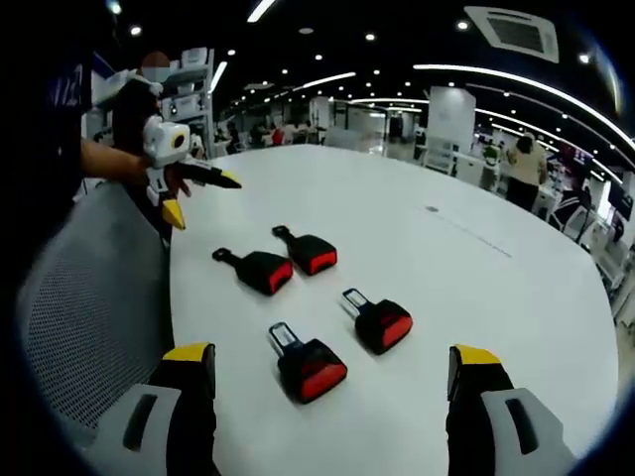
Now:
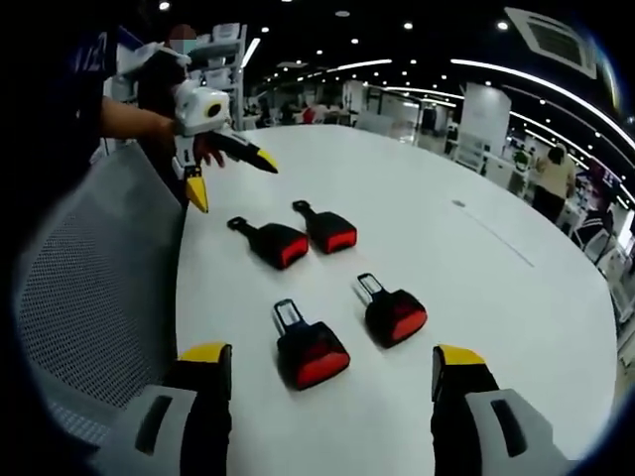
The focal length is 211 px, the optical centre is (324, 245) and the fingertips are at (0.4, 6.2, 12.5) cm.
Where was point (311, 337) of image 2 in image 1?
[308, 354]
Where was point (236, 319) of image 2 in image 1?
[234, 346]
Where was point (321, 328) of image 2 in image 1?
[317, 345]
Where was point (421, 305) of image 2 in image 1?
[405, 312]
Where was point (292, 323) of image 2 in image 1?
[288, 344]
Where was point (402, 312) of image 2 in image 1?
[389, 321]
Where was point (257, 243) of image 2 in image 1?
[244, 272]
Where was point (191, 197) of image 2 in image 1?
[169, 219]
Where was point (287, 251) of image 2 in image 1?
[273, 277]
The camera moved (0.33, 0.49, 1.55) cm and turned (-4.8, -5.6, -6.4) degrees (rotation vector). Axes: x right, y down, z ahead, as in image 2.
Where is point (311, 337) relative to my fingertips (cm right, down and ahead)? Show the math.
Same point in image 1: (308, 354)
Lens distortion: small
Corrected for the turn = (308, 354) rotated by (4.8, 5.6, 6.4) degrees = (318, 331)
Shift in x = 318 - 311 = 7 px, too small to triangulate
Estimated depth: about 16.0 cm
Right of the camera: about -1.0 cm
Down from the camera: about 7.5 cm
Offset = (right, down, depth) - fingertips = (-1.0, 7.5, 16.0) - (0.4, 6.2, 12.5) = (-1.4, 1.3, 3.5) cm
Between the fingers? no
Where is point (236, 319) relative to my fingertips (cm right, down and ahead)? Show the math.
Same point in image 1: (234, 346)
Lens distortion: too large to triangulate
Estimated depth: about 19.8 cm
Right of the camera: about -9.2 cm
Down from the camera: about 7.8 cm
Offset = (right, down, depth) - fingertips = (-9.2, 7.8, 19.8) - (0.4, 6.2, 12.5) = (-9.6, 1.6, 7.3) cm
Between the fingers? no
